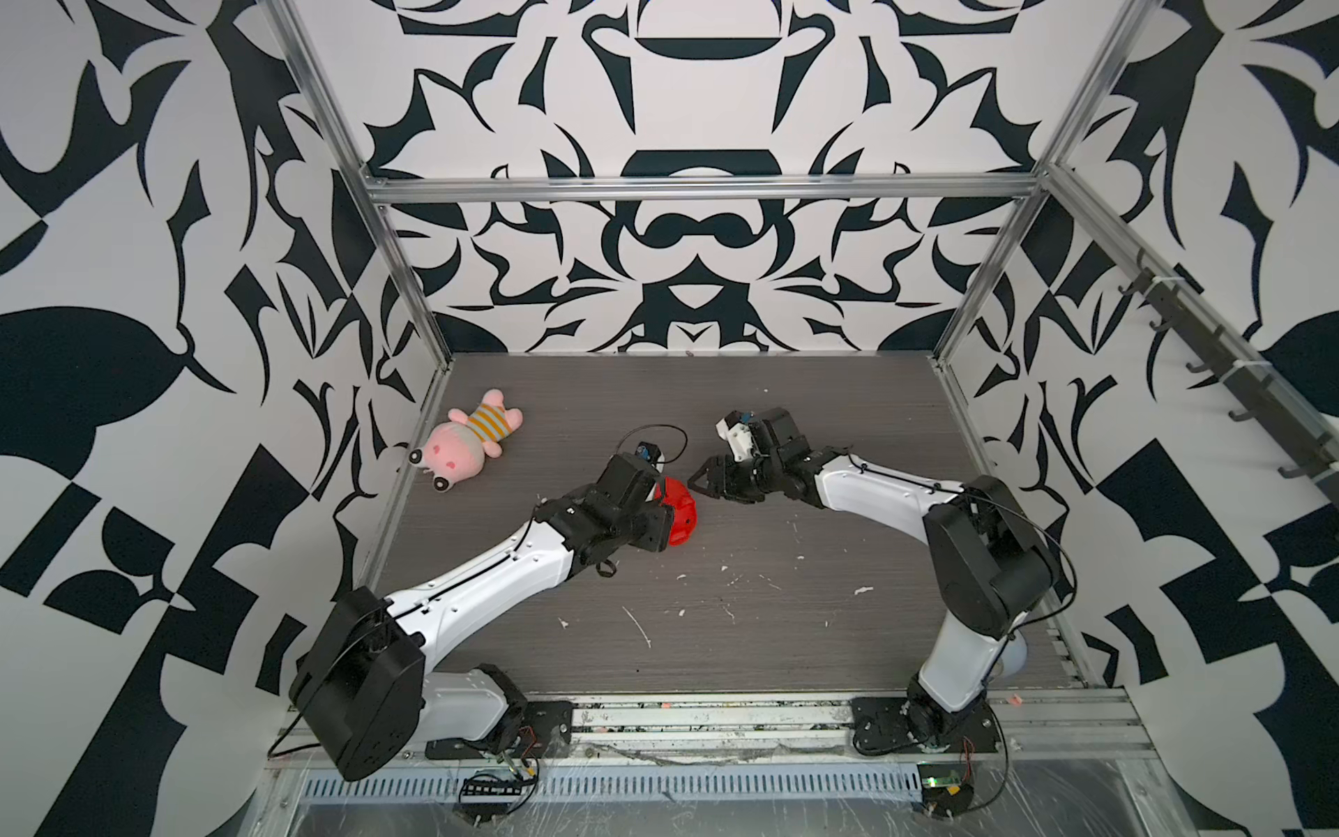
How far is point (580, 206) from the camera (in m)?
0.985
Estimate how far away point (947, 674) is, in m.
0.617
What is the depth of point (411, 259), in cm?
107.6
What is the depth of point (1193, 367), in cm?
62.8
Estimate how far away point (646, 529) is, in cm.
73.7
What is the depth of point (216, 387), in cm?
65.3
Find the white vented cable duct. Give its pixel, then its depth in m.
(559, 782), 0.716 m
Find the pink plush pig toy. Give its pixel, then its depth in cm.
(458, 448), 97.7 cm
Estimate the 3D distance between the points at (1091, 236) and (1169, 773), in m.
0.769
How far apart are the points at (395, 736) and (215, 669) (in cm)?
41.0
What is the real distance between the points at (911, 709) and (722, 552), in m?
0.356
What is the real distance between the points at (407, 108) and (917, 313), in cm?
107.6
